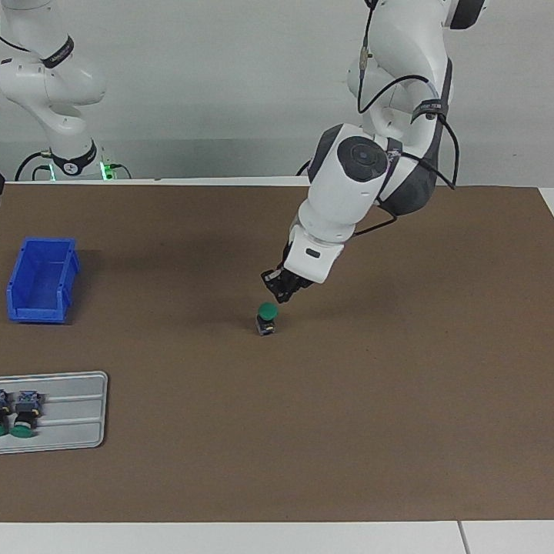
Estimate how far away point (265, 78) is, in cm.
168.5
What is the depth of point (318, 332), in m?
0.995
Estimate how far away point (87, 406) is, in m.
0.890
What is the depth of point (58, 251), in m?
1.053
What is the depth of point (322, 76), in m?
1.686
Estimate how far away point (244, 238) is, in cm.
114.4
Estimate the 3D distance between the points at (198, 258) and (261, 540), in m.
0.593
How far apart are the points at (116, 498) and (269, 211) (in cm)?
73.1
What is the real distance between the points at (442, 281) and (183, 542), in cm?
76.4
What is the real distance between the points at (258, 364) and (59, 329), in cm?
42.1
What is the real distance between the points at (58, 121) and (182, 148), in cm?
79.9
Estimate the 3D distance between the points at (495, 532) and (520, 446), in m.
0.167
